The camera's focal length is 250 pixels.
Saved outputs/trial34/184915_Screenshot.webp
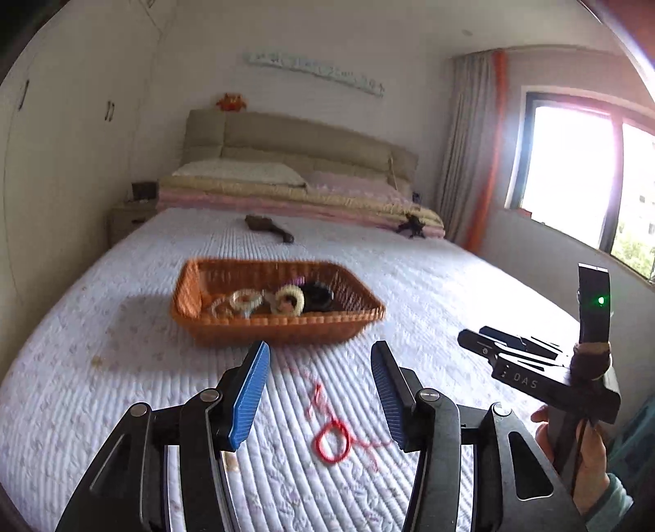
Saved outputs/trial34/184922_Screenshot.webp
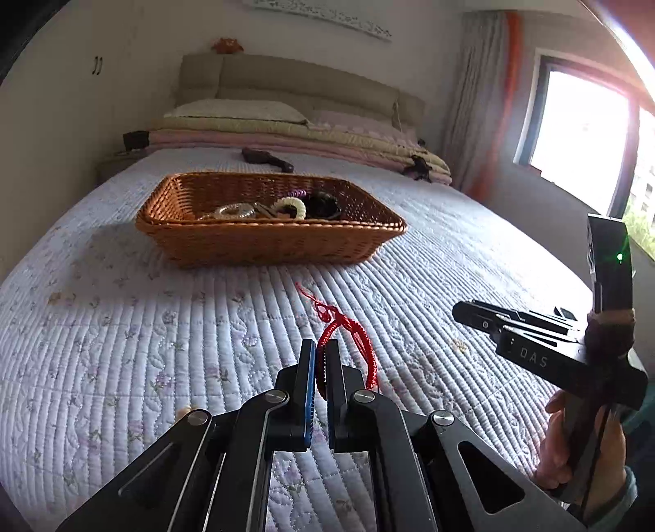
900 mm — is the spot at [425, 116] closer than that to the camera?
no
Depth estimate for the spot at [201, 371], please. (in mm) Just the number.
148
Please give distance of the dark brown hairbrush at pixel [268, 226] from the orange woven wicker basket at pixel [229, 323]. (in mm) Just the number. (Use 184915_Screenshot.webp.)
660
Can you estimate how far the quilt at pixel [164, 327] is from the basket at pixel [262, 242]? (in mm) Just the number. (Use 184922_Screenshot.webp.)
116
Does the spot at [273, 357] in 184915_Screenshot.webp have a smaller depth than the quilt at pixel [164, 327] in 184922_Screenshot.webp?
no
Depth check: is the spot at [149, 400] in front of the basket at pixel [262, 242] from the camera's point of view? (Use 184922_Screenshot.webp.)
yes
